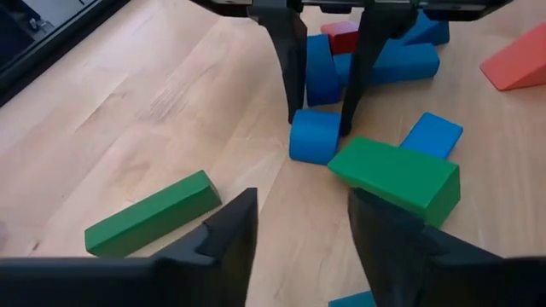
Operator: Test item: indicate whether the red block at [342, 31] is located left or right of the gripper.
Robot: right
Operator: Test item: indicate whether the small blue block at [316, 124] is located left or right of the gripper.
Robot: right
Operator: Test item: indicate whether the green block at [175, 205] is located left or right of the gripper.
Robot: left
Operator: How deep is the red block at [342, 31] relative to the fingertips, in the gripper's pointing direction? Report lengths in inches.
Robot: 5.9
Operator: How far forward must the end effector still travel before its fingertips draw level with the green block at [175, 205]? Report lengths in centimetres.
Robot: 4.1
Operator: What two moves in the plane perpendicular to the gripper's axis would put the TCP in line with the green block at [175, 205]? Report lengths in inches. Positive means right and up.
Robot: -2.6, -1.0
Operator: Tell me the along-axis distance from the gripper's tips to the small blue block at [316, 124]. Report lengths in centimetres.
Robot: 7.9
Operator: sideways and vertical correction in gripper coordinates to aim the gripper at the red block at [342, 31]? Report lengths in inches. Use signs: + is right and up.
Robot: 1.7, 3.0
